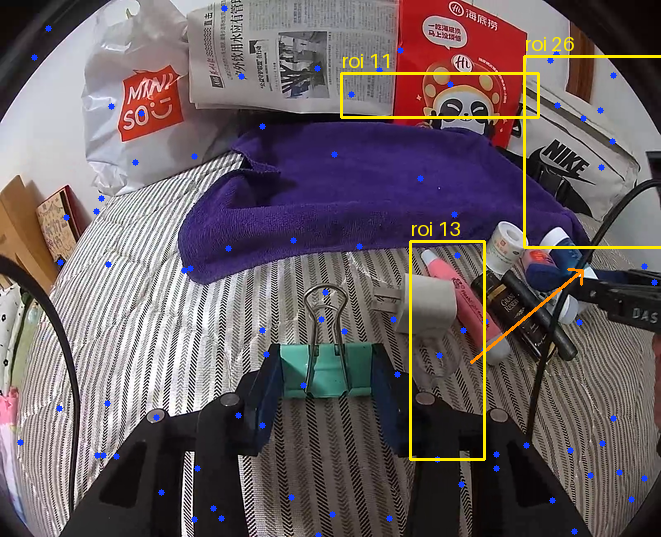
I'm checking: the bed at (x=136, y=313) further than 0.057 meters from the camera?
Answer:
yes
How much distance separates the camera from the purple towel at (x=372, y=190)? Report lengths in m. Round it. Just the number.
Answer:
0.22
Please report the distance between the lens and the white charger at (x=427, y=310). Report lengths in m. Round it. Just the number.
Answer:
0.12
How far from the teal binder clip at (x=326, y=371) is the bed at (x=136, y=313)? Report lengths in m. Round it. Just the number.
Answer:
0.14
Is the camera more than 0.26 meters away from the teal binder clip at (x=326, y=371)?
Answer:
no
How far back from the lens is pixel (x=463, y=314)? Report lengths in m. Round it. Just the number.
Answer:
0.13
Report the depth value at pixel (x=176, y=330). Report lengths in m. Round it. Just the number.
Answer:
0.13
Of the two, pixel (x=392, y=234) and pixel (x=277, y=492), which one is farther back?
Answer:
pixel (x=392, y=234)
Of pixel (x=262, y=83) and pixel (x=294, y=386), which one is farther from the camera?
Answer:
pixel (x=262, y=83)
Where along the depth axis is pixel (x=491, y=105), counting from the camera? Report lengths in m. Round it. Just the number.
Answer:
0.25
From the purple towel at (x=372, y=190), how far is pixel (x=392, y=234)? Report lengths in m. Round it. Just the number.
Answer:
0.08
